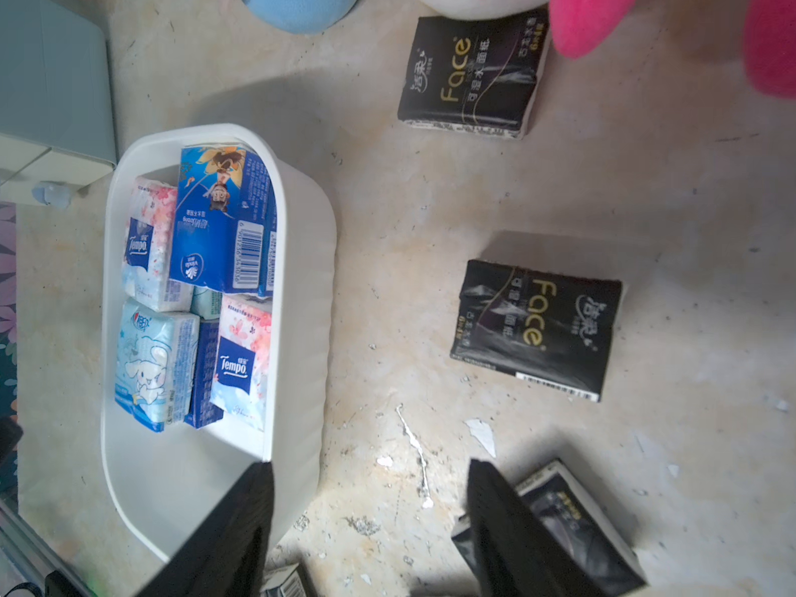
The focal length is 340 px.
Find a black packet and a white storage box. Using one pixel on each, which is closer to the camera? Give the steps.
Black packet: pixel (533, 328), depth ≈ 14.3 cm
White storage box: pixel (172, 472), depth ≈ 25.4 cm
Depths: 14.3 < 25.4
Closer to the camera: black packet
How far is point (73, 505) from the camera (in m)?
0.42
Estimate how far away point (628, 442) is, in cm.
14.8
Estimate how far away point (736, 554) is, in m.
0.13
